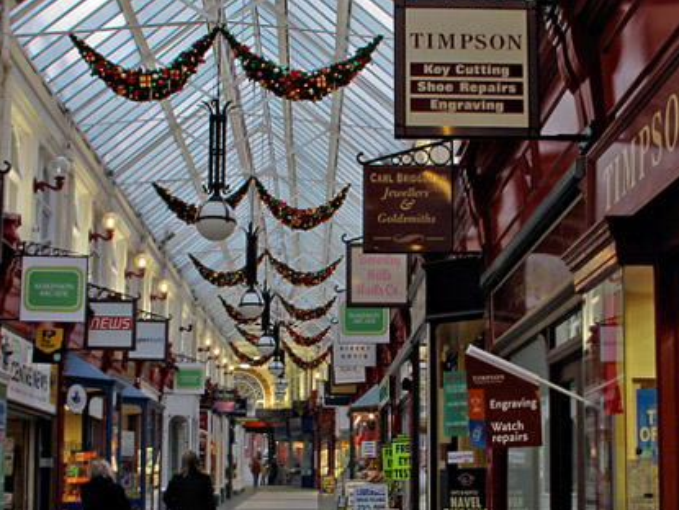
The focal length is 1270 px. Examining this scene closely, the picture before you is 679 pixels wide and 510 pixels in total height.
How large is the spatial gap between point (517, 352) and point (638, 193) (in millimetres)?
4375

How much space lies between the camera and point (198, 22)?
20119 mm

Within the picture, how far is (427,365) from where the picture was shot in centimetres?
1349

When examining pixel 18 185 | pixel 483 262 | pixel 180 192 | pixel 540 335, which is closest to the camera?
pixel 540 335

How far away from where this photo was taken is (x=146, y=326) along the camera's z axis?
24.9 meters

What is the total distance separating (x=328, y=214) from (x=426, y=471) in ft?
24.7

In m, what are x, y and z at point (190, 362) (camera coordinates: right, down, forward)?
(-4.57, 3.29, 39.19)

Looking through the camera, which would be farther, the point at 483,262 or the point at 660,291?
the point at 483,262

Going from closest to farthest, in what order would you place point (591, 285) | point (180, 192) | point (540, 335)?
point (591, 285)
point (540, 335)
point (180, 192)

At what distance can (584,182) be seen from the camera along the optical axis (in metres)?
7.74

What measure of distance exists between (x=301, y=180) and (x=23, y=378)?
15.8m

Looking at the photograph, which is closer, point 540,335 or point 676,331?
point 676,331

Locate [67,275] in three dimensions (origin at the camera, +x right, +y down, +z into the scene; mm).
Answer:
(-3267, 245, 15379)

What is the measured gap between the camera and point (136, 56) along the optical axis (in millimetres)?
22722

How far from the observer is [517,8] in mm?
7727

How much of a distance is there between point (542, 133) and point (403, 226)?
274cm

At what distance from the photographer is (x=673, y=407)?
635 centimetres

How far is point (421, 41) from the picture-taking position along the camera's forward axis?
7.59m

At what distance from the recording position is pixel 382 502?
2184 centimetres

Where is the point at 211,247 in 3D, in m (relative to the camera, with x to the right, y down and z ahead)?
(-4.14, -0.24, 41.28)

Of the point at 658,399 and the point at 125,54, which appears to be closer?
the point at 658,399

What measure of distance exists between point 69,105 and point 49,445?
6.31 m

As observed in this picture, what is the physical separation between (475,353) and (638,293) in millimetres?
1964
